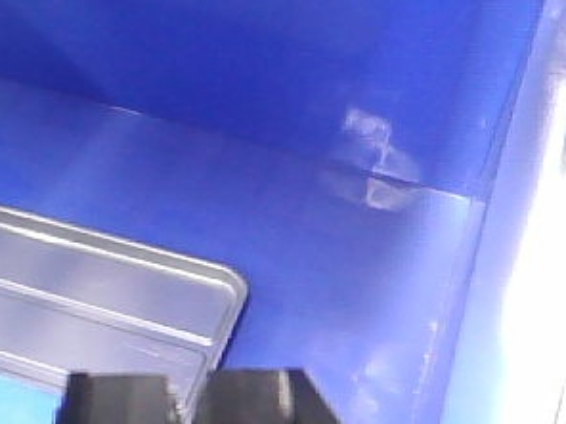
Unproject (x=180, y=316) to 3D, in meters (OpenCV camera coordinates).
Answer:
(-0.054, 0.055, 0.496)

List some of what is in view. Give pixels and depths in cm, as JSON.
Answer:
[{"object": "blue box", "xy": [195, 18], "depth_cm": 54.9}, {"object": "silver tray", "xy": [14, 295], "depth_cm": 50.5}]

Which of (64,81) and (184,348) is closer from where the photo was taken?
(184,348)

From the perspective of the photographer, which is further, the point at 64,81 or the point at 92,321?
the point at 64,81

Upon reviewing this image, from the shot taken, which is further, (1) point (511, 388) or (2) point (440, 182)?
(2) point (440, 182)

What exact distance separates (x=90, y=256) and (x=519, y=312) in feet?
0.983

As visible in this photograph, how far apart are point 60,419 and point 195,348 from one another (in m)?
0.383

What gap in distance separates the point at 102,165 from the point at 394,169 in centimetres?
18.1

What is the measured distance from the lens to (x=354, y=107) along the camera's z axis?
560 millimetres

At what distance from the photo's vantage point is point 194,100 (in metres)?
0.596

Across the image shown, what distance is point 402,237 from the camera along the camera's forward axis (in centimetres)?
55.6

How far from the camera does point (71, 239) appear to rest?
1.771 ft

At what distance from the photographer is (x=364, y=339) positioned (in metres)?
0.504

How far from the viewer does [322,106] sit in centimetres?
56.1

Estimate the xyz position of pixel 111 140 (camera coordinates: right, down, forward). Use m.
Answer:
(-0.111, -0.047, 0.603)

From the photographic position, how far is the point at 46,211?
558mm

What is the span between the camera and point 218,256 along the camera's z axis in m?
0.536

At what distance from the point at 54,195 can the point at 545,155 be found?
32.0 centimetres
